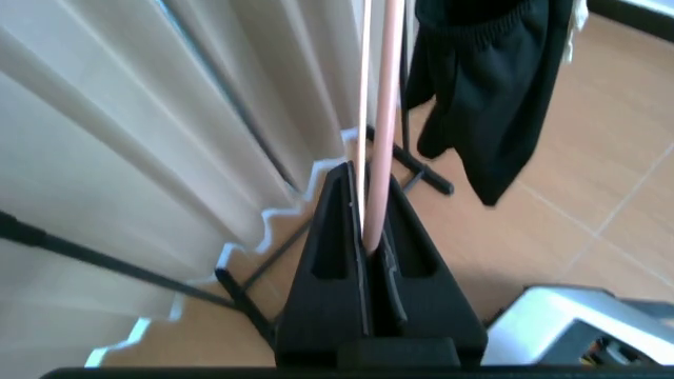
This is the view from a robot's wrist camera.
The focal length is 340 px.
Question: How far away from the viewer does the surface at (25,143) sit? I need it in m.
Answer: 0.580

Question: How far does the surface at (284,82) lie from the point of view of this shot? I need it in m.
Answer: 0.931

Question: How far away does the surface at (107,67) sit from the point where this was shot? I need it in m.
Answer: 0.611

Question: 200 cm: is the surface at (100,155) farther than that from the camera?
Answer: no

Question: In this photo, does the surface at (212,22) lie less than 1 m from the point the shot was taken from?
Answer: yes

